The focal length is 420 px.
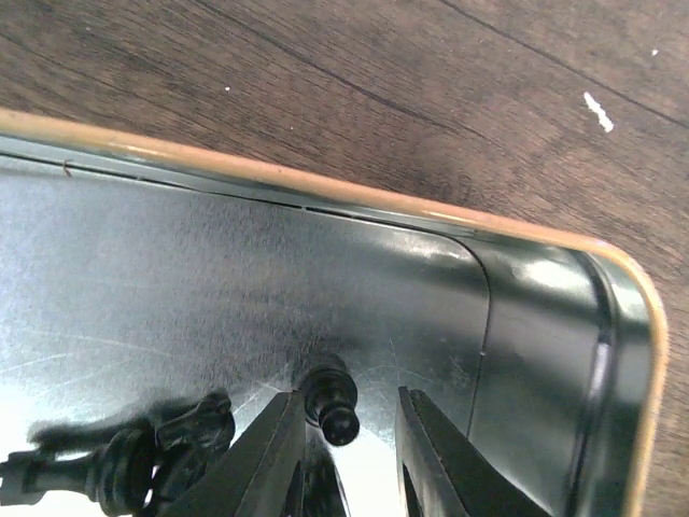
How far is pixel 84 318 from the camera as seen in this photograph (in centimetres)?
9.7

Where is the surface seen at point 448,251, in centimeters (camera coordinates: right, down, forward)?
(2.8, -0.3, 11.7)

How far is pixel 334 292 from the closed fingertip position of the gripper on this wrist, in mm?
31

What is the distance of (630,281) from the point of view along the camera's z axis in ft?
0.221

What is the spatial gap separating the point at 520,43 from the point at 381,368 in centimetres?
10.2

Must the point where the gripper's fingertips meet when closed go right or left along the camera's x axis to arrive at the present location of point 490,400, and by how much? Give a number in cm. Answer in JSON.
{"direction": "right", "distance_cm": 3.9}

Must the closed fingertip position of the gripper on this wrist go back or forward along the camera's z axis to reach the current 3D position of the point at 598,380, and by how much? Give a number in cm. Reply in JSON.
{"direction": "back", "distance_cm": 1.7}

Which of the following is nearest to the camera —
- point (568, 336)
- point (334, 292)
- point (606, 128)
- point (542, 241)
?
point (542, 241)

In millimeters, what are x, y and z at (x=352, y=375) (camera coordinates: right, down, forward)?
(1, 30, 114)

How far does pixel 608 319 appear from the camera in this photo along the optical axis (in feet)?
0.248

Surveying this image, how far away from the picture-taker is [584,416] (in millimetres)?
81

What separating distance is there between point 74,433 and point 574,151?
157 millimetres

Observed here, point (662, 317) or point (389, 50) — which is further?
point (389, 50)

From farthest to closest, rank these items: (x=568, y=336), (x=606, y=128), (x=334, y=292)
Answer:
(x=606, y=128) → (x=334, y=292) → (x=568, y=336)

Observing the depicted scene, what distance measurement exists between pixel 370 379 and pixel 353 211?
46 mm

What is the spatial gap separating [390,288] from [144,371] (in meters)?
0.065

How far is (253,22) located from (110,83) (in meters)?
0.037

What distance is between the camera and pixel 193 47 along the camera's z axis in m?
0.101

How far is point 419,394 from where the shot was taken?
0.088 meters

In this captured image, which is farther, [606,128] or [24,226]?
[606,128]

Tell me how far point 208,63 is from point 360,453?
109 millimetres

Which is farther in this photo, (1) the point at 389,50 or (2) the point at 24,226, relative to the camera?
(1) the point at 389,50

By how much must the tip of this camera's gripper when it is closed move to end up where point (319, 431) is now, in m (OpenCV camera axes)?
(-0.009, 0.011, 0.020)

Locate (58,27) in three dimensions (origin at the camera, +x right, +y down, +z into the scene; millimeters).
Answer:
(-65, -53, 94)

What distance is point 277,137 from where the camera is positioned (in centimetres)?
10.7

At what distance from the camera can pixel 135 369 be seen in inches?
3.97

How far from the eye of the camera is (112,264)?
98 millimetres
